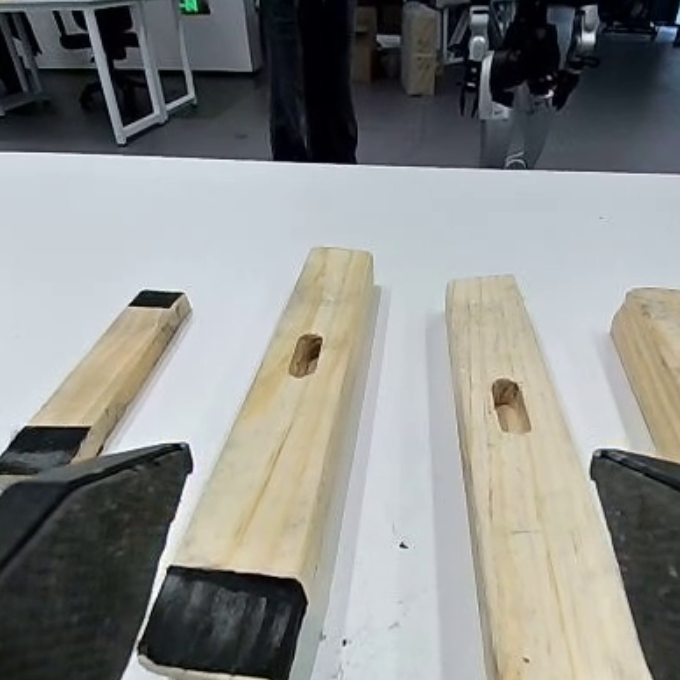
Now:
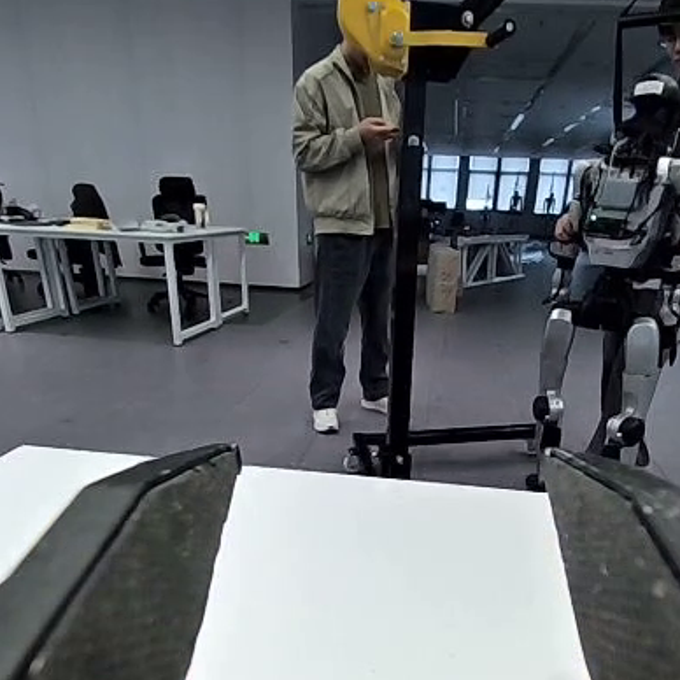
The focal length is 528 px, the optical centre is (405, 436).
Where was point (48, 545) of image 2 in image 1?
on the gripper
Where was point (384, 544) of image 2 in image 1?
[329, 201]
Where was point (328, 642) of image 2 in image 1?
[273, 255]
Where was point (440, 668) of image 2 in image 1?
[376, 266]
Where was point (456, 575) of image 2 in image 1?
[398, 218]
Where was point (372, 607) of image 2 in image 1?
[315, 235]
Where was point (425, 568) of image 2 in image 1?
[368, 214]
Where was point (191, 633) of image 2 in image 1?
on the gripper
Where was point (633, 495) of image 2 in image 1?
on the gripper
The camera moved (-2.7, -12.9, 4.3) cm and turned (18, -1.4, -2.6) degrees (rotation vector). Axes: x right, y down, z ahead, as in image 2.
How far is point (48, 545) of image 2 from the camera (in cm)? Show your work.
In image 1: it moves with the camera, so can't triangulate
Depth by eye ≈ 6.1 cm
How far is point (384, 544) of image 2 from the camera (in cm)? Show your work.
In image 1: (329, 201)
Lens distortion: small
With the camera's turn undone = (329, 201) rotated by (-18, 1.4, 2.6) degrees = (354, 378)
Parallax in y = 378 - 544 = -166 px
Pixels from centre = 378 - 436 = -58 px
Depth = (focal length · move down - pixels from centre · move ahead) / parallax = (528 · (-12.9) - (-58) · 4.3) / (-166) = (-6811.2 - (-249.4)) / (-166) = -6561.8 / (-166) = 39.5 cm
